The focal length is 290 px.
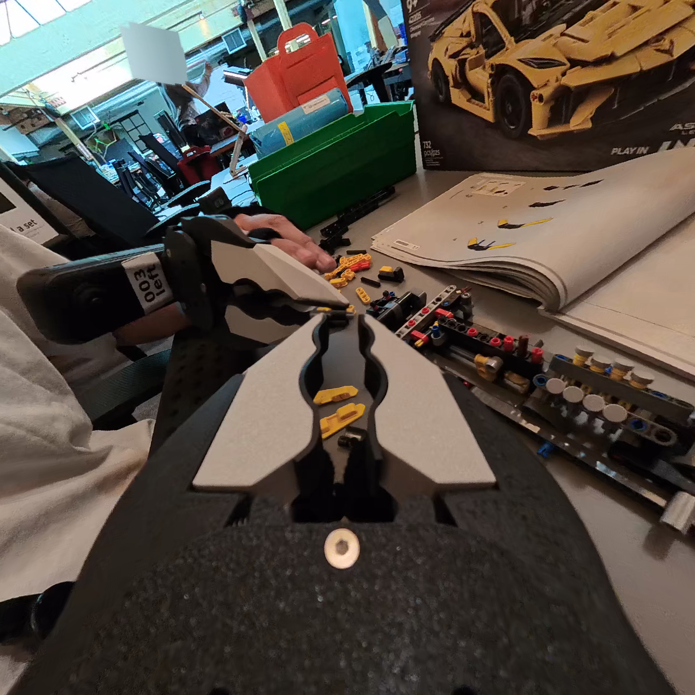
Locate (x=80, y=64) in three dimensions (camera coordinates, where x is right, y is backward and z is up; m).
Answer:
(-3.864, -4.221, 4.095)

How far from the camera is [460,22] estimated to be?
13.67 inches

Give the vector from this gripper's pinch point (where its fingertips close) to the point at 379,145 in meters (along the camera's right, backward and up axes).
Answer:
(0.054, -0.324, 0.314)

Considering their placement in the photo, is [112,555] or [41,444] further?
[41,444]

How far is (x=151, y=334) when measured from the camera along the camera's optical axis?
372 mm

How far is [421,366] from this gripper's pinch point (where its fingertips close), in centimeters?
6.3

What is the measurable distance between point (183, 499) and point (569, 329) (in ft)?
0.808

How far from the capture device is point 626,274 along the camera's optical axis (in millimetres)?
217

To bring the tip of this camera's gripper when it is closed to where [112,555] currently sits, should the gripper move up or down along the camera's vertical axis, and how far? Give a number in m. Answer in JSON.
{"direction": "down", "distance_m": 0.052}

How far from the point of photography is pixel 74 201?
102.1cm

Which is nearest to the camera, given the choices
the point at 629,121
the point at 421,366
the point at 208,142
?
the point at 421,366

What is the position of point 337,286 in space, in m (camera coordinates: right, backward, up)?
(-0.012, -0.353, 0.074)

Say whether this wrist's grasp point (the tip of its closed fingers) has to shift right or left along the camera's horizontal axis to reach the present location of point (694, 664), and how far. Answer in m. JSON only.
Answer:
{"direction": "right", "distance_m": 0.121}

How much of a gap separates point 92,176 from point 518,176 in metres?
1.627

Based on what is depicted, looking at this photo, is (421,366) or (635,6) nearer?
(421,366)

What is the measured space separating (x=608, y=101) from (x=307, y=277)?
366 mm

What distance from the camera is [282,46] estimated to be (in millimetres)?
1056

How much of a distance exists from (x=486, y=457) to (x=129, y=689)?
2.77 inches

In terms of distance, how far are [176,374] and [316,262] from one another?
215mm

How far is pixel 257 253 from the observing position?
16.6 cm

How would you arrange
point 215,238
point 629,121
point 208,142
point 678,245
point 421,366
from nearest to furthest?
point 421,366, point 215,238, point 678,245, point 629,121, point 208,142

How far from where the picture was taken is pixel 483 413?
8.0 centimetres

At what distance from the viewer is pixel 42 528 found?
7.78 inches

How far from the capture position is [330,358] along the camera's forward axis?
27.5 centimetres

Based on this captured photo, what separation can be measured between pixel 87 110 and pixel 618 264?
718.8 centimetres

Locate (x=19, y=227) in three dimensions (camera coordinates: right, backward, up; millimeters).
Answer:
(-623, -553, 227)

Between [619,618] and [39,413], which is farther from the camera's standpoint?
[39,413]
